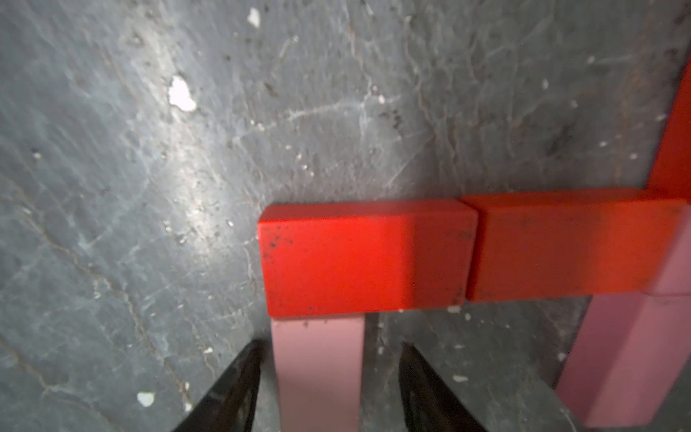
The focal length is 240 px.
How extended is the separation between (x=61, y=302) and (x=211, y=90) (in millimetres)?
89

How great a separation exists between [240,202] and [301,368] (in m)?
0.06

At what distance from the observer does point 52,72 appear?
0.06 metres

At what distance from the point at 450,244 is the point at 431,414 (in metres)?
0.04

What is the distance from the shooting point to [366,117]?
0.234 ft

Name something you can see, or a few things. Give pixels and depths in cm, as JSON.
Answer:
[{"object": "light pink block", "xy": [317, 373], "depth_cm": 8.3}, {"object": "red stem", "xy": [366, 258], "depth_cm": 6.9}]

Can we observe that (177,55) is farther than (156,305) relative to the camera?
No

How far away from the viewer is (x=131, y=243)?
80 mm

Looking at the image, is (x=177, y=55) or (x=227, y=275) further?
(x=227, y=275)

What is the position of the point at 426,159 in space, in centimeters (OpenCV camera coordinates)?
(2.9, -1.7, 7.6)

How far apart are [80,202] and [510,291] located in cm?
13.6

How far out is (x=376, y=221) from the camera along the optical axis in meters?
0.07

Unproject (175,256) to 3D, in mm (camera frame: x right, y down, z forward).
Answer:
(-53, 12, 82)

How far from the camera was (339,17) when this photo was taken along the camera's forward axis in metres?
0.06

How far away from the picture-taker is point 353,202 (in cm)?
7.7

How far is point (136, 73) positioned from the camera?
0.212 feet

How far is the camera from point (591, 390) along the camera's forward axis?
0.316 ft
